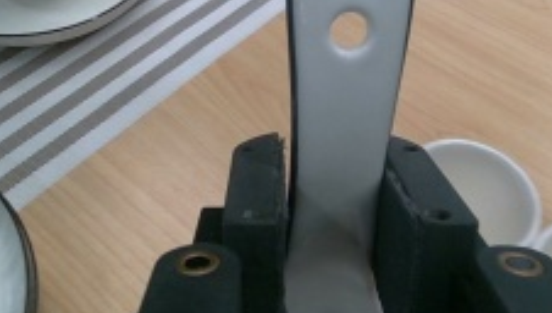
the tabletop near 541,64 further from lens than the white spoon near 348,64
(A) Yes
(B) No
(A)
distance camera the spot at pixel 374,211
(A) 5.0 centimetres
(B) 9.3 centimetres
(B)
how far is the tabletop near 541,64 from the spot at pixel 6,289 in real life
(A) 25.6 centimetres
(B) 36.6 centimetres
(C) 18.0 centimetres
(B)
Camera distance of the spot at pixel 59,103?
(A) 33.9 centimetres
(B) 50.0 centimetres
(A)
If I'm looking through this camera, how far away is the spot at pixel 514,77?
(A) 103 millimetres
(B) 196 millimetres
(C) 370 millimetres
(C)
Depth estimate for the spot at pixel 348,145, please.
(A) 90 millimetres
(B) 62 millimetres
(A)
